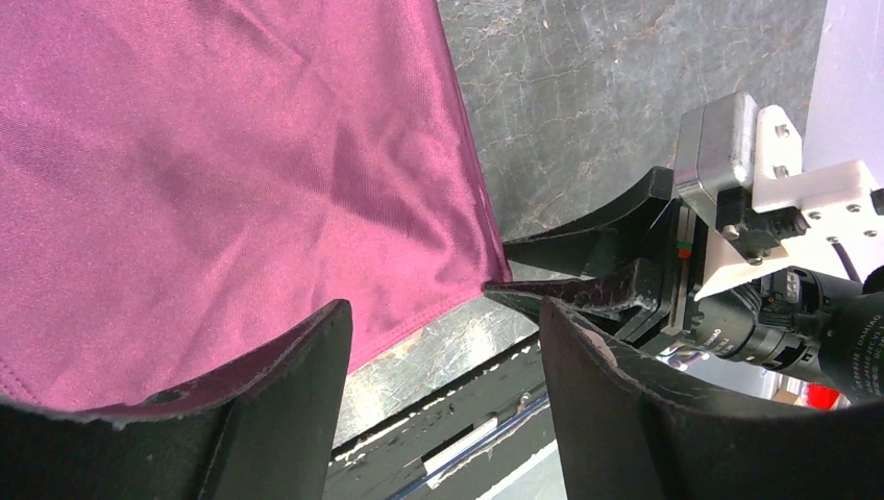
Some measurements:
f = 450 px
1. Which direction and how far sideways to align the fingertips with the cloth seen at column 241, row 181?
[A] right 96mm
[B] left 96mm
[B]
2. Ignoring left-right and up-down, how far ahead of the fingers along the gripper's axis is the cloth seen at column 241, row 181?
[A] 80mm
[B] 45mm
[A]
